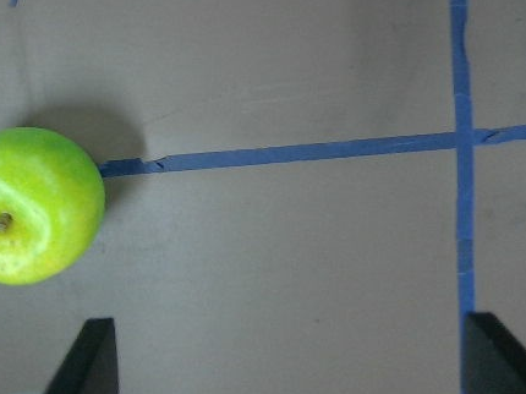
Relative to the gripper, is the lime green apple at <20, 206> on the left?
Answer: Yes.
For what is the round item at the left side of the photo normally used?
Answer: Eating as food.
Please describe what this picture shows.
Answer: The picture shows a green apple on a grey surface marked with crossing strips of blue tape, with two dark gripper fingers visible at the bottom corners.
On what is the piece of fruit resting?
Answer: It is resting on a grey surface marked with blue lines.
